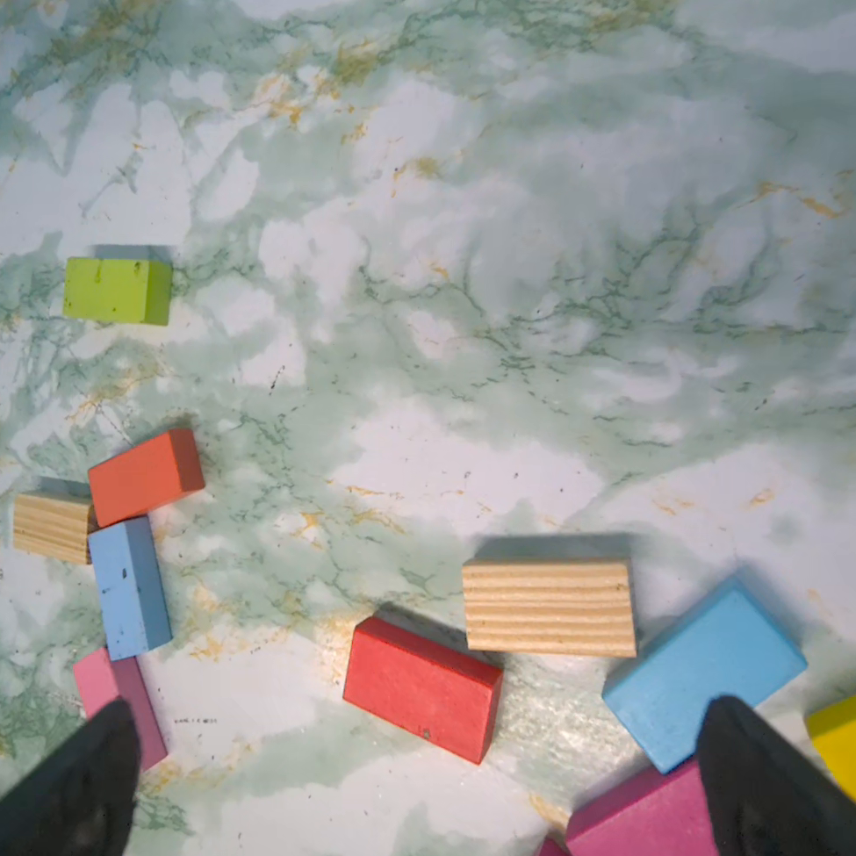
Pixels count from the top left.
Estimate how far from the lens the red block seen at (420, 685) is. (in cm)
22.0 cm
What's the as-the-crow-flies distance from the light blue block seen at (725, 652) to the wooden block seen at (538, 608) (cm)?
5.7 cm
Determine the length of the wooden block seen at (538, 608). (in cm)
5.6 cm
